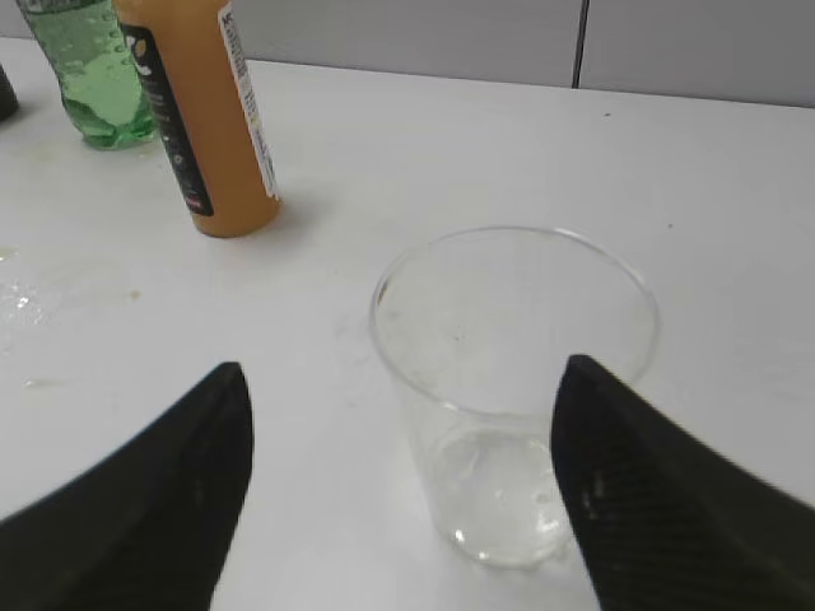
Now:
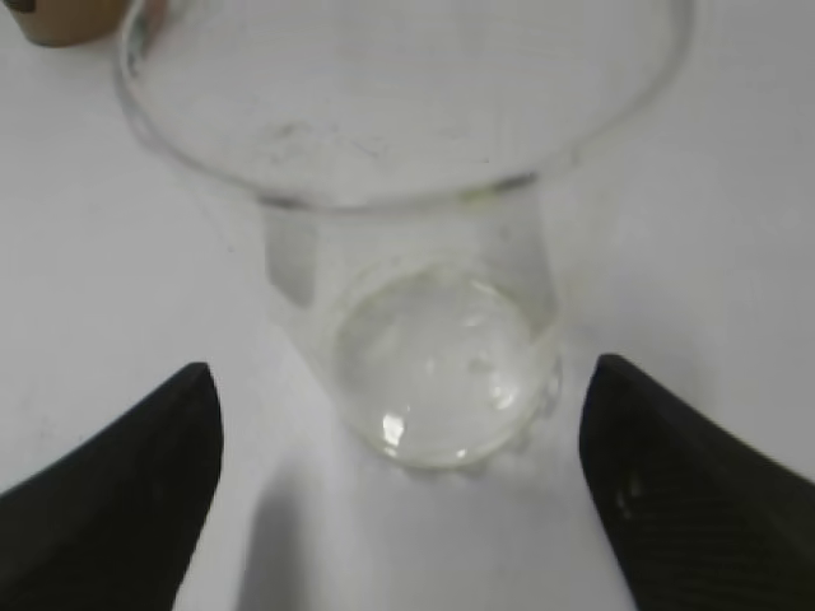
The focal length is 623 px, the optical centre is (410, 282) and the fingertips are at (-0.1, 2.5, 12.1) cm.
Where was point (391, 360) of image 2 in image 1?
[472, 485]
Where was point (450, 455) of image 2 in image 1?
[510, 557]
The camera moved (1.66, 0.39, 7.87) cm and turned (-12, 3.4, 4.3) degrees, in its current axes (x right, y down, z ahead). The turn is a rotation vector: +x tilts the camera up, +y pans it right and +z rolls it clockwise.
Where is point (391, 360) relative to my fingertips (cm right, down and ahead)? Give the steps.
Match in image 1: (472, 485)
Lens distortion: small
Corrected for the turn = (472, 485) rotated by (12, -3.4, -4.3) degrees = (442, 344)
Disparity in x = 442 - 391 = 51 px
Pixels from centre = 442 - 410 = 32 px
Depth = (focal length * move right - pixels from centre * move ahead) / disparity = (623 * 1.66 - 32 * 7.87) / 51 = (1034.18 - 251.84) / 51 = 782.34 / 51 = 15.3 cm
Right of the camera = (x - centre x) * depth / focal length = (391 - 410) * 15.3 / 623 = -0.5 cm
Down from the camera = (y - centre y) * depth / focal length = (360 - 282) * 15.3 / 623 = 1.9 cm
Offset = (right, down, depth) - fingertips = (-0.5, 1.9, 15.3) - (-0.1, 2.5, 12.1) = (-0.4, -0.6, 3.2) cm
Is that point where the fingertips would close? no
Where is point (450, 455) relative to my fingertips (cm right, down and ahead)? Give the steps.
Match in image 1: (510, 557)
Lens distortion: small
Corrected for the turn = (510, 557) rotated by (12, -3.4, -4.3) degrees = (481, 405)
Disparity in y = 405 - 455 = -50 px
Pixels from centre = 405 - 282 = 123 px
Depth = (focal length * move down - pixels from centre * move ahead) / disparity = (623 * 0.39 - 123 * 7.87) / (-50) = (242.97 - 968.01) / (-50) = -725.04 / (-50) = 14.5 cm
Right of the camera = (x - centre x) * depth / focal length = (450 - 410) * 14.5 / 623 = 0.9 cm
Down from the camera = (y - centre y) * depth / focal length = (455 - 282) * 14.5 / 623 = 4.0 cm
Offset = (right, down, depth) - fingertips = (0.9, 4.0, 14.5) - (-0.1, 2.5, 12.1) = (1.0, 1.5, 2.4) cm
Is that point where the fingertips would close? no
